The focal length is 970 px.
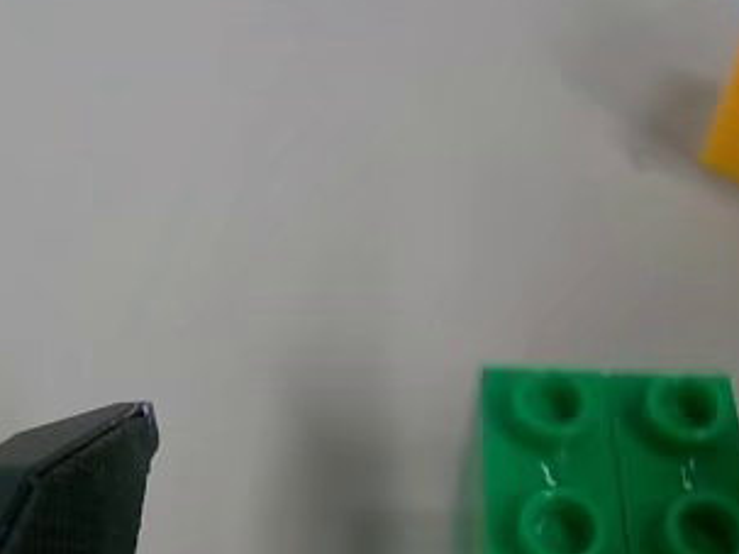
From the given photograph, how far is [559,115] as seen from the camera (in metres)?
0.197

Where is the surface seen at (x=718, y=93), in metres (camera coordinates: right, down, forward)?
(0.073, -0.038, 0.204)

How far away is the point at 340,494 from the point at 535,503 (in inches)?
1.78

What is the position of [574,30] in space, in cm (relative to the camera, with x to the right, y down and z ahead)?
(4.5, -5.4, 21.6)

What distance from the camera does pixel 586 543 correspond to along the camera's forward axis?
102mm

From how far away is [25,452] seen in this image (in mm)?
80

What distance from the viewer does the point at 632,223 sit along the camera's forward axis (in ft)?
0.583

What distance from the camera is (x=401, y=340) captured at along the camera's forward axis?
159 mm

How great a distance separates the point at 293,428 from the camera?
0.147 metres

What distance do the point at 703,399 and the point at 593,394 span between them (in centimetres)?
1.4

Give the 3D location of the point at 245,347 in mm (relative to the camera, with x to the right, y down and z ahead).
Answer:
(-20, 12, 158)

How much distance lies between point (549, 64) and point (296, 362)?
93 millimetres

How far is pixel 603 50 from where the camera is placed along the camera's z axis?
0.695 ft

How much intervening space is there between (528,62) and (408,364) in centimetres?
8.4

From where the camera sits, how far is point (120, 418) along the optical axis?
9.3 centimetres

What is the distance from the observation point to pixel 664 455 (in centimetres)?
11.0
